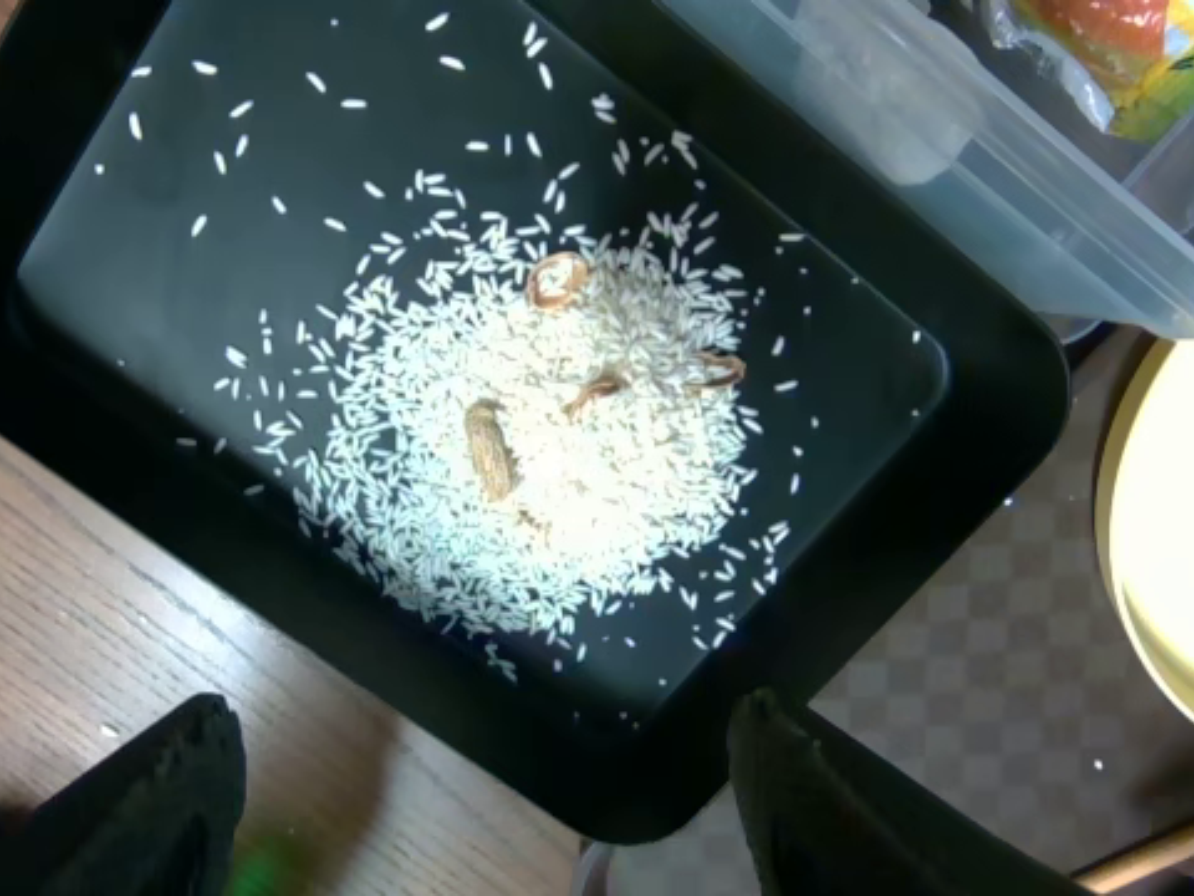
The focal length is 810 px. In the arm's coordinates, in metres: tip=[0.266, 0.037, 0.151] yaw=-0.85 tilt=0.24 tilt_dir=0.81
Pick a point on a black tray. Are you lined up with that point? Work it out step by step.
Black tray: pixel (65, 312)
Where the gripper would land: (487, 452)
Gap right in the image ≈ -0.131 m
Gap up in the image ≈ 0.040 m
Image right, in the arm's axes = (cos(yaw), sin(yaw)) = (cos(-0.85), sin(-0.85)) = (0.660, -0.751)
Image up, in the arm's axes = (-sin(yaw), cos(yaw)) = (0.751, 0.660)
Move = gap right × image right + gap up × image up = -0.131 × (0.660, -0.751) + 0.040 × (0.751, 0.660) = (-0.056, 0.125) m
Target = tip + move = (0.266, 0.037) + (-0.056, 0.125) = (0.210, 0.162) m
Length of the move = √((-0.056)² + 0.125²) = 0.137 m
Lined up (within 0.02 m)? 0.137 ≥ 0.02, so no
